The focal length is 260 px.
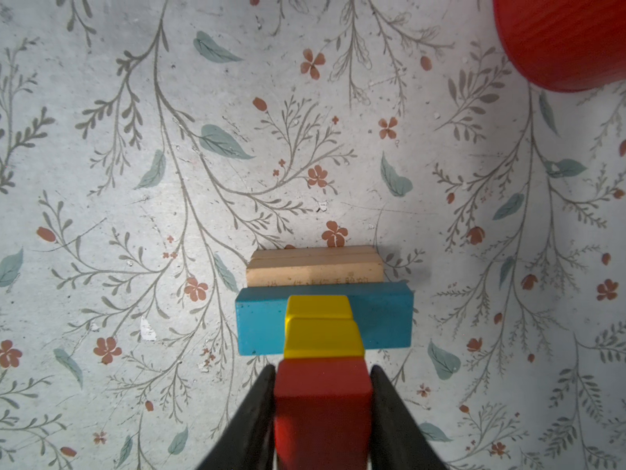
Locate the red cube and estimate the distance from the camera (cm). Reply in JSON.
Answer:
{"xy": [322, 410], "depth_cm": 7.7}

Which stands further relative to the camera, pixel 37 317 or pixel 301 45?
pixel 37 317

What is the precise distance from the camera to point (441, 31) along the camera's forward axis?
0.14m

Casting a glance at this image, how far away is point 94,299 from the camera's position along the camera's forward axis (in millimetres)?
176

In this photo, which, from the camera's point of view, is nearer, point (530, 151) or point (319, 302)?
point (319, 302)

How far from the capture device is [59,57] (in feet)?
0.47

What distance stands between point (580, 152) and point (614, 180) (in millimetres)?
32

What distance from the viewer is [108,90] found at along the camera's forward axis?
0.15 m

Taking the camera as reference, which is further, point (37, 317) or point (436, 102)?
point (37, 317)

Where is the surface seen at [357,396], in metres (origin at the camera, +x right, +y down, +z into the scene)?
(0.013, 0.044, 0.077)

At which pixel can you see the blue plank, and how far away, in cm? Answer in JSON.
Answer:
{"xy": [262, 321], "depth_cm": 13.3}

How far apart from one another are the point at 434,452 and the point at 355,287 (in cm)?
8.2

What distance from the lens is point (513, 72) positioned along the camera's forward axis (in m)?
0.15

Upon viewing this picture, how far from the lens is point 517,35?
0.13m

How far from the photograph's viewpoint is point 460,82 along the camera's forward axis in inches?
5.87

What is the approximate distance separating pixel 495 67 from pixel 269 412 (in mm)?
195

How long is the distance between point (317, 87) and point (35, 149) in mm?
164

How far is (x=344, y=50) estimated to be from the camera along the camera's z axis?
14.5 cm

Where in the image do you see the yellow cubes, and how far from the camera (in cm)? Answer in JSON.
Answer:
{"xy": [321, 327], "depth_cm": 10.4}

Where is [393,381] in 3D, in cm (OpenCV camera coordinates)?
(6.0, 10.2, 19.5)
